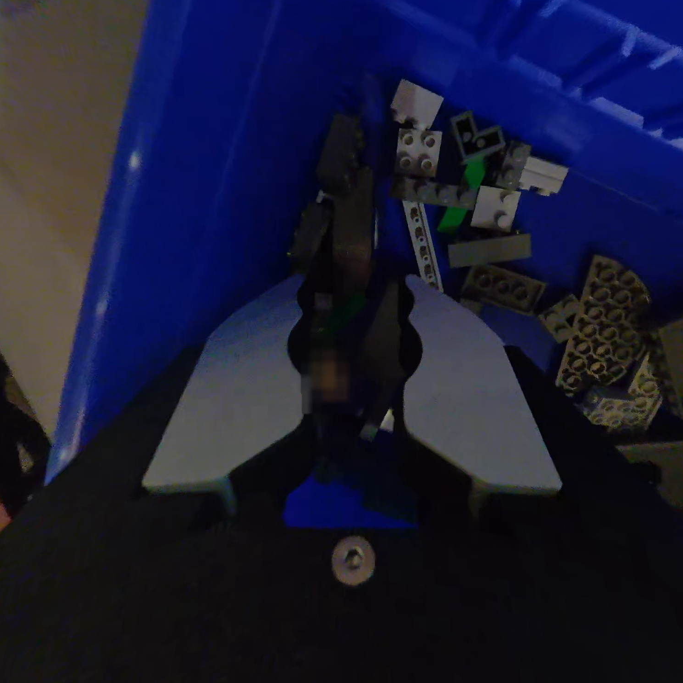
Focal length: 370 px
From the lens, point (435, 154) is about 13.2 centimetres away.
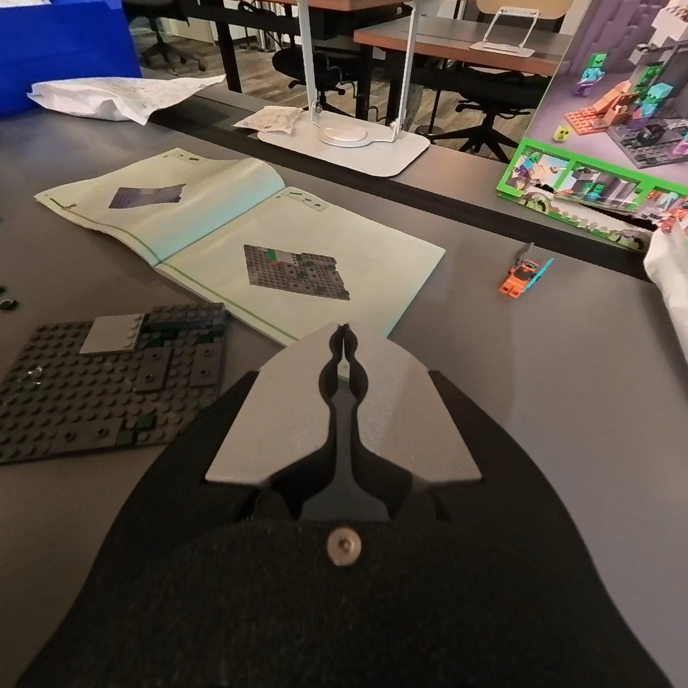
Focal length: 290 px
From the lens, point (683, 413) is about 19.0 centimetres away.
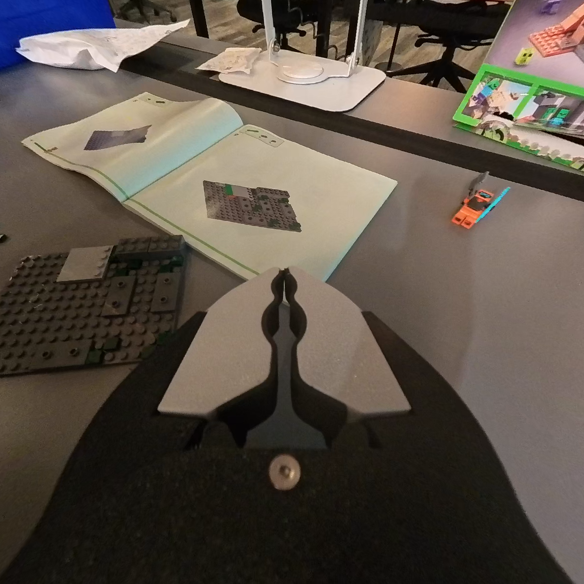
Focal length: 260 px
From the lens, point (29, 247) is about 21.2 centimetres away.
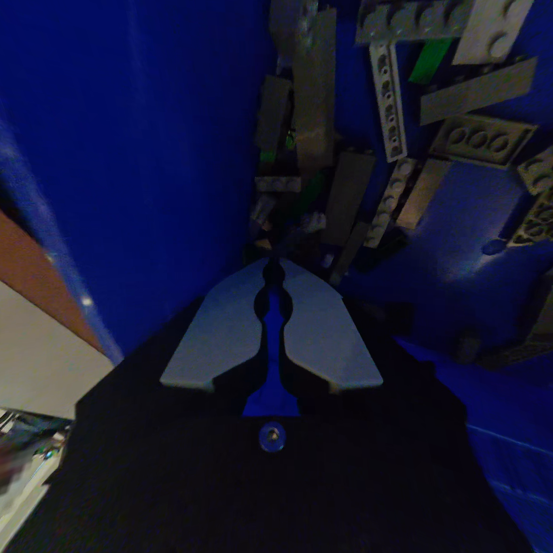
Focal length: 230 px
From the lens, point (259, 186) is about 12.3 centimetres away.
